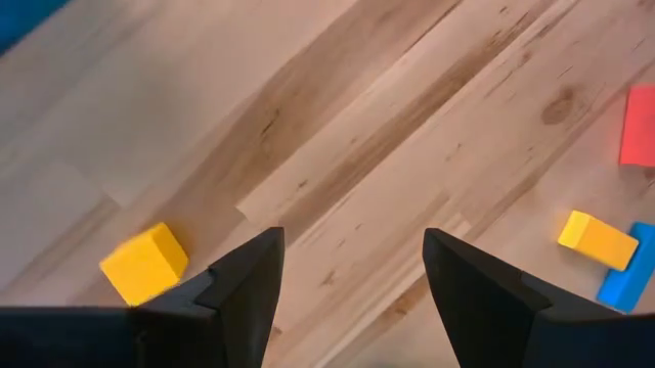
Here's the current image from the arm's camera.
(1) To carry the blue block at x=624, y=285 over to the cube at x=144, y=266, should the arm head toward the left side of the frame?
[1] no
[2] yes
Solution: [2] yes
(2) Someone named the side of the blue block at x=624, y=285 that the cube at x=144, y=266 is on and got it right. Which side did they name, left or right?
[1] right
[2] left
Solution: [2] left
